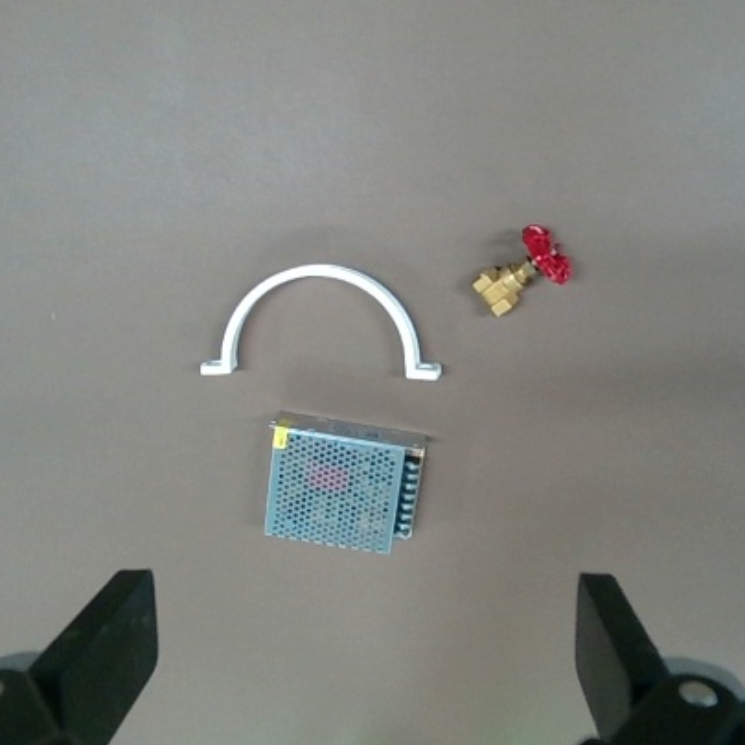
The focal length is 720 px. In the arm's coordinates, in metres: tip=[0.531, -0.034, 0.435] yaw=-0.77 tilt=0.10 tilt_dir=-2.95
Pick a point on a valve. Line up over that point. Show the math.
Valve: pixel (501, 284)
Spot straight below the gripper: (428, 326)
Offset right in the image ≈ 0.058 m
Offset up in the image ≈ 0.037 m
Image right, in the arm's axes = (cos(yaw), sin(yaw)) = (cos(-0.77), sin(-0.77)) = (0.718, -0.696)
Image up, in the arm's axes = (-sin(yaw), cos(yaw)) = (0.696, 0.718)
Move = offset right × image right + offset up × image up = 0.058 × (0.718, -0.696) + 0.037 × (0.696, 0.718) = (0.067, -0.014) m
New position = tip + move = (0.531, -0.034) + (0.067, -0.014) = (0.598, -0.048) m
Length of the move = √(0.067² + (-0.014)²) = 0.068 m
Lined up to begin with (within 0.02 m)? 0.068 ≥ 0.02, so no
